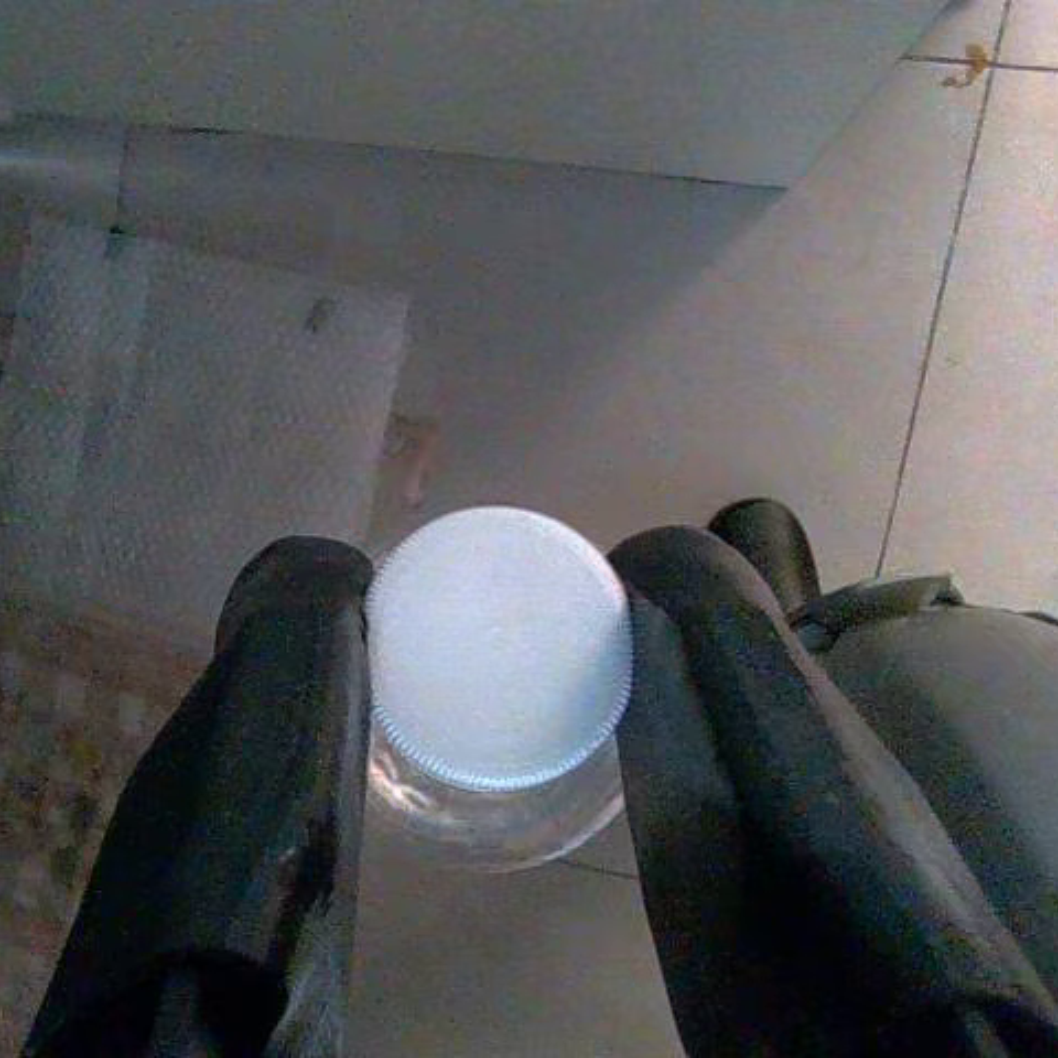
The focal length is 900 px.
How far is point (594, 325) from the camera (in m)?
0.60
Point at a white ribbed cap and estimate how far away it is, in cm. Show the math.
Location: (499, 611)
Endpoints: (491, 507), (510, 791)
Size in the image = √((510 − 491)² + (791 − 507)²) = 285 px
True size ≈ 2.8 cm
Depth = focal length × true size ÷ size in the image = 900 × 2.8 ÷ 285 = 8.8 cm
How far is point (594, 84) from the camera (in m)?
0.46
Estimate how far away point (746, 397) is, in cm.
59.3
